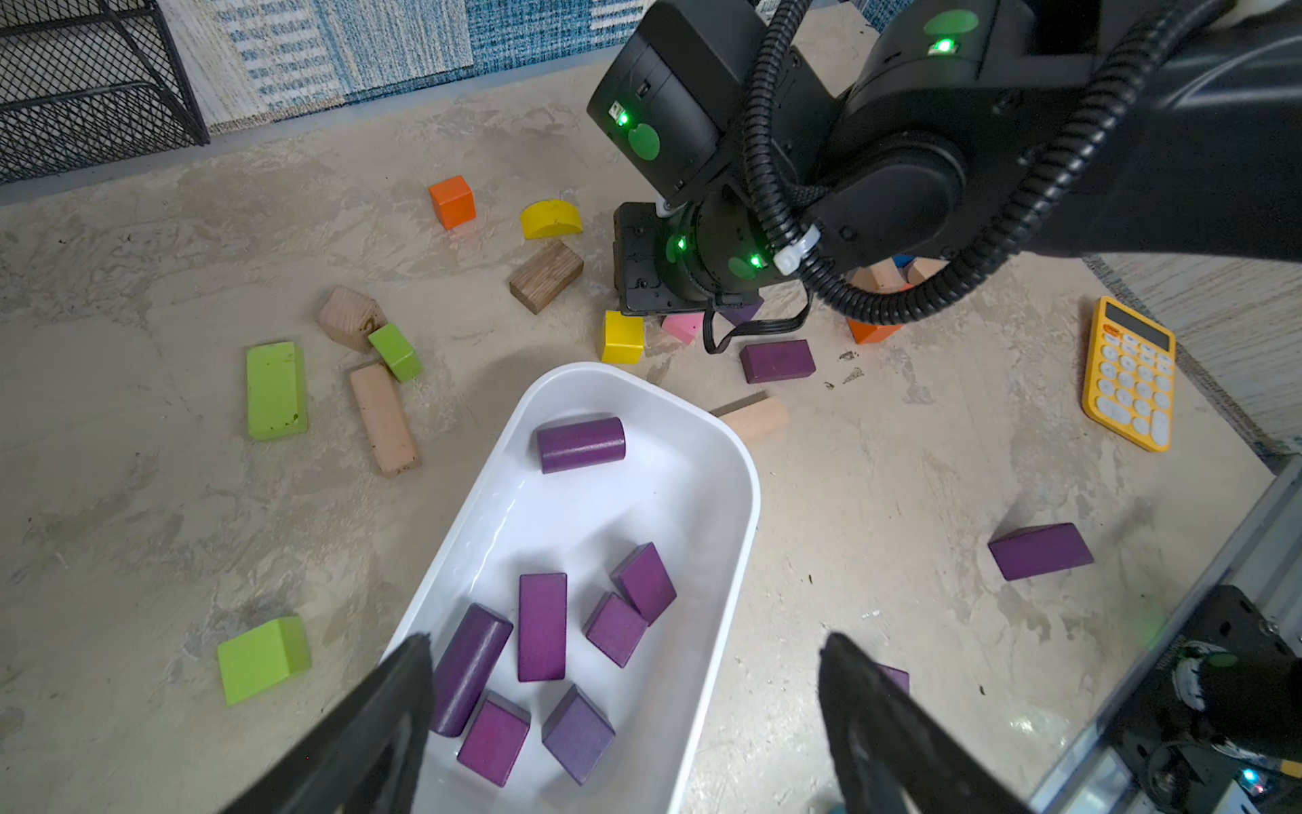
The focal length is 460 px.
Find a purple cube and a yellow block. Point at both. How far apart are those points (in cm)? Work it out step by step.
Purple cube: at (540, 586), depth ~ 27.8 cm
Yellow block: at (549, 218), depth ~ 39.0 cm
Offset in the image plane ~ 25.1 cm
Depth offset = 39.0 - 27.8 = 11.2 cm
Straight-line distance = sqrt(offset in the image plane**2 + depth offset**2) = sqrt(25.1**2 + 11.2**2) = 27.5 cm
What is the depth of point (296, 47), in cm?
39.2
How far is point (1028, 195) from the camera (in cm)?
12.5
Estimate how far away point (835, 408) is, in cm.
39.0
